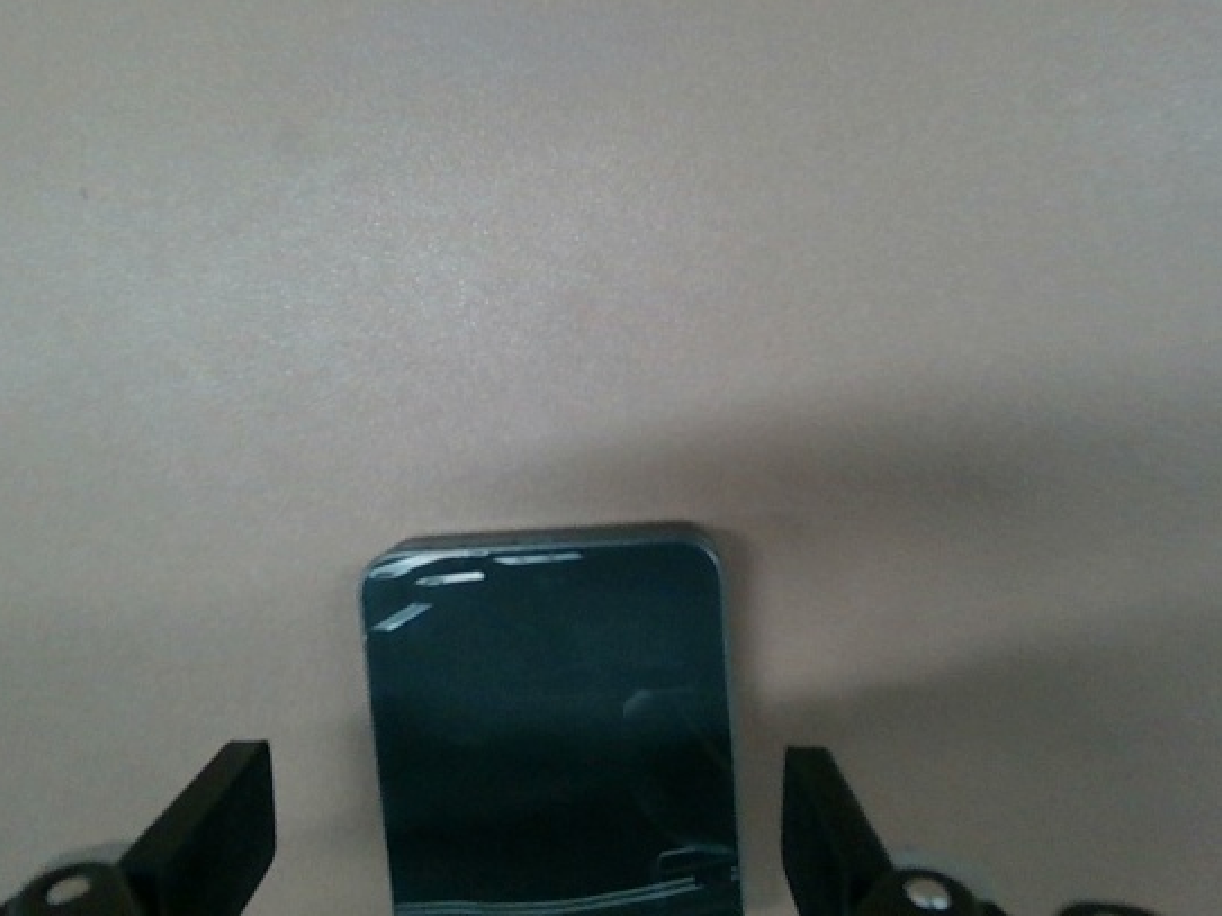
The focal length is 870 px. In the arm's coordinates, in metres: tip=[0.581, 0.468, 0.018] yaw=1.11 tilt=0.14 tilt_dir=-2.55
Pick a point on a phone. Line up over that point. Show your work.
Phone: at (550, 667)
Spot straight below the gripper: (545, 746)
Error right in the picture ≈ 0.001 m
Error up in the picture ≈ 0.016 m
Picture right, in the arm's axes = (cos(yaw), sin(yaw)) = (cos(1.11), sin(1.11)) = (0.445, 0.896)
Picture up, in the arm's axes = (-sin(yaw), cos(yaw)) = (-0.896, 0.445)
Move = error right × picture right + error up × picture up = 0.001 × (0.445, 0.896) + 0.016 × (-0.896, 0.445) = (-0.014, 0.008) m
Target = tip + move = (0.581, 0.468) + (-0.014, 0.008) = (0.567, 0.476) m
Length of the move = √((-0.014)² + 0.008²) = 0.016 m
Lined up before the move (within 0.02 m)? 0.016 < 0.02, so yes
